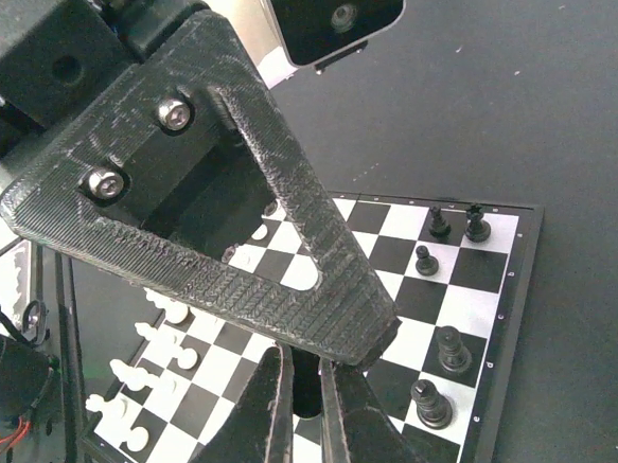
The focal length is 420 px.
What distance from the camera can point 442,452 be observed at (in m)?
0.226

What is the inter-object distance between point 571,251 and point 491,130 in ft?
0.463

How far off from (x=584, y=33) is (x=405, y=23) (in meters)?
0.222

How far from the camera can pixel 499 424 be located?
9.38 inches

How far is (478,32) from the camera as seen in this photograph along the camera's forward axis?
0.481m

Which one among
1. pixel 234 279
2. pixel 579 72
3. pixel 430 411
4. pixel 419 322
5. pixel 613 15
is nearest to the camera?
pixel 234 279

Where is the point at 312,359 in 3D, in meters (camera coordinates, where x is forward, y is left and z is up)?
(0.091, -0.001, -0.028)

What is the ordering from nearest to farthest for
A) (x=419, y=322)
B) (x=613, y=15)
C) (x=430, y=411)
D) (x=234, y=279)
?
(x=234, y=279)
(x=430, y=411)
(x=419, y=322)
(x=613, y=15)

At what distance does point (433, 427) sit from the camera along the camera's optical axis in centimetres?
23.4

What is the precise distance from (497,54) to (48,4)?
466mm

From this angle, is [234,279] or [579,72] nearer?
[234,279]

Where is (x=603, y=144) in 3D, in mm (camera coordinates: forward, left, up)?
(324, -227, 67)

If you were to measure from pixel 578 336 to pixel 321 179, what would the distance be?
0.840 feet

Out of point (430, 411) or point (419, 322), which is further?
point (419, 322)

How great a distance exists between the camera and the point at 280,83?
0.590 meters

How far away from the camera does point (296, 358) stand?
0.090m

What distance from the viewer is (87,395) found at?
361 mm

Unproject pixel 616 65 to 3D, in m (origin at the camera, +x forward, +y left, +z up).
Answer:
(0.369, -0.271, 0.147)

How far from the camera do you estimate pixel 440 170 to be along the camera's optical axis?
0.372 metres

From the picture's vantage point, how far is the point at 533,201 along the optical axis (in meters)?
0.317

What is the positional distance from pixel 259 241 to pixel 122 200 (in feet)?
0.957

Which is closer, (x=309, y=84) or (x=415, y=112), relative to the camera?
(x=415, y=112)

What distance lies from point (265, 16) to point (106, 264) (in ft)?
0.301
